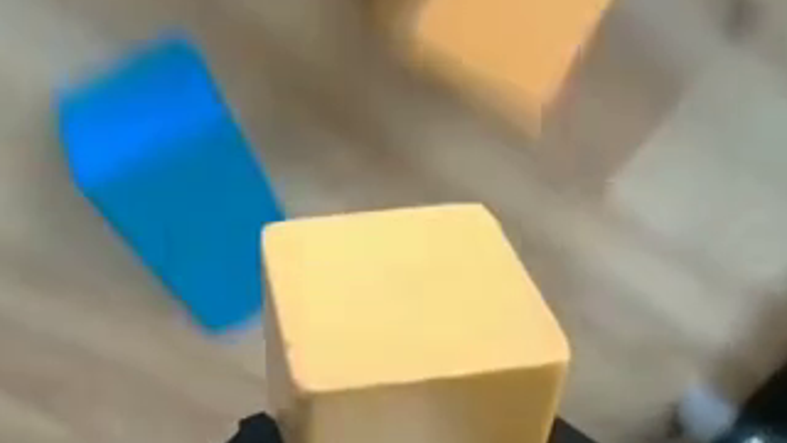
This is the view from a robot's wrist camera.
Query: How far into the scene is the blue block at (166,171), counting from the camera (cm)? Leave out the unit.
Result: 14.9
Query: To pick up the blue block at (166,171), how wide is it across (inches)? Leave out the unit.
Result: 1.2
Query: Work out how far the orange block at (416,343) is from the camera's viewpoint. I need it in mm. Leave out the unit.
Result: 82
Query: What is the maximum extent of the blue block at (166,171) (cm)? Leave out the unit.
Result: 6.3
